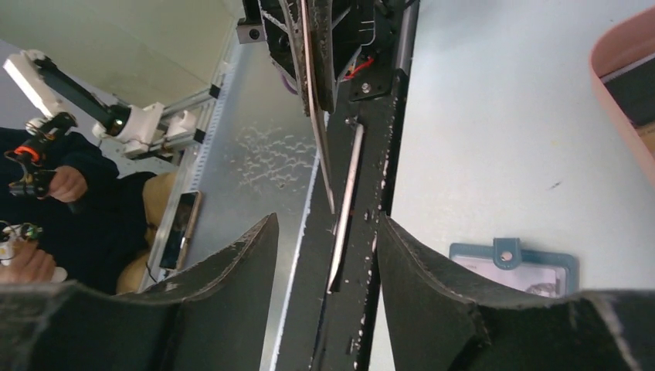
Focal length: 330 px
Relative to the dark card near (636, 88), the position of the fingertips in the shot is lower.
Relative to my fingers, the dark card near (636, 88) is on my right.
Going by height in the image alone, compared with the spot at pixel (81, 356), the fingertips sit higher.
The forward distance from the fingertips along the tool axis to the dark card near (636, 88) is 159 mm.
